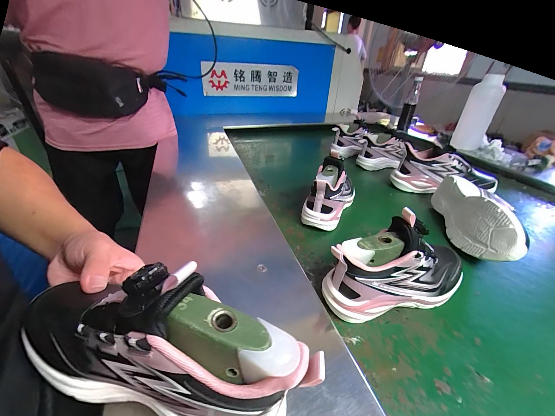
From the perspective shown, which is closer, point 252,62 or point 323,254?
point 323,254

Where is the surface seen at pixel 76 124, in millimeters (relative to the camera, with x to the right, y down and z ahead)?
(-557, -231, 673)

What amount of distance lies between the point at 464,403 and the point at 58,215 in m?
0.50

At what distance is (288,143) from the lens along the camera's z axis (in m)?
1.15

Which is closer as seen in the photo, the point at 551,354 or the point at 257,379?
the point at 257,379

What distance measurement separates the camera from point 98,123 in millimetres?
698

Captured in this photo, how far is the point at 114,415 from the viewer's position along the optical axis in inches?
8.42

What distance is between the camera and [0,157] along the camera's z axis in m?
0.30

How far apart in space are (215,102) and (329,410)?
1.19 m

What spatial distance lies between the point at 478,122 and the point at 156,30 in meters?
1.00

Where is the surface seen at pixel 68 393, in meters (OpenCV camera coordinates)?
(-0.165, 0.146, 0.191)

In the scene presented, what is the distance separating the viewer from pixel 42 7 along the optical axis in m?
0.53

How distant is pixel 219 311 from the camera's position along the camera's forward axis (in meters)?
0.17

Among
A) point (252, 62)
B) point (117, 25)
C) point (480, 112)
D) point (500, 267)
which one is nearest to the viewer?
point (500, 267)

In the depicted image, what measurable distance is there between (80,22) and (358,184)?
827 millimetres

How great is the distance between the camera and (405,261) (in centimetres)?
29.8

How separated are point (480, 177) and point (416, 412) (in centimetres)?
58.2

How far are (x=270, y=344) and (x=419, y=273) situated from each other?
25.2cm

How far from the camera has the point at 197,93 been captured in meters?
1.04

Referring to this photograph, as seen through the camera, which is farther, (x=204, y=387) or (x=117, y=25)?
(x=117, y=25)

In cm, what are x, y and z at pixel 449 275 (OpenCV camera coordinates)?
(24.8, 9.8, 35.0)

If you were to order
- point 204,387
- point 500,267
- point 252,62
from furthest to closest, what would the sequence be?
1. point 252,62
2. point 500,267
3. point 204,387

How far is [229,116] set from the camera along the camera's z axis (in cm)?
119.5
